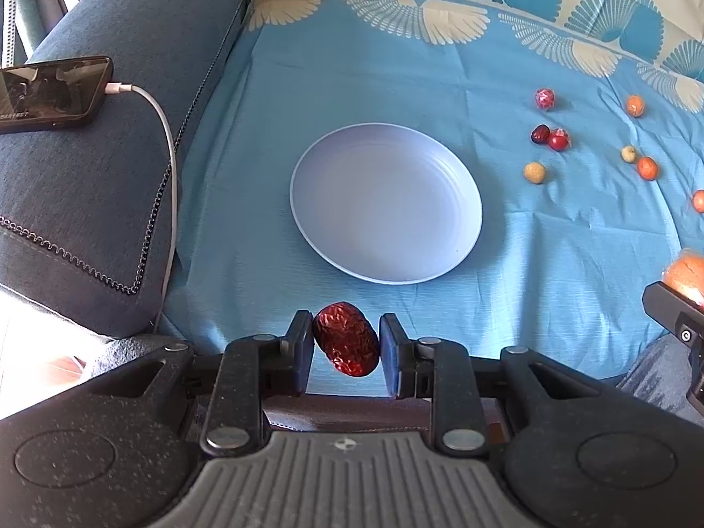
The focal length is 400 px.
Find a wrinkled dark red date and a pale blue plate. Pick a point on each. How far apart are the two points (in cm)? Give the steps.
Wrinkled dark red date: at (348, 339), depth ≈ 13.4 cm
Pale blue plate: at (387, 264), depth ≈ 38.8 cm
Gap across the image ≈ 3.8 cm
Depth gap = 38.8 − 13.4 = 25.4 cm
Total distance = √(gap across the image² + depth gap²) = √(3.8² + 25.4²) = 25.7 cm
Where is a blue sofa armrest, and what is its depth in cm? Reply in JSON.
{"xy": [107, 124], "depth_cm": 27.9}
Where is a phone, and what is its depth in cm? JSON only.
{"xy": [32, 95], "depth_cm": 24.8}
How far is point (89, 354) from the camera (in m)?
0.30
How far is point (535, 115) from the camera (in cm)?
53.6
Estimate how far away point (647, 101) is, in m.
0.60
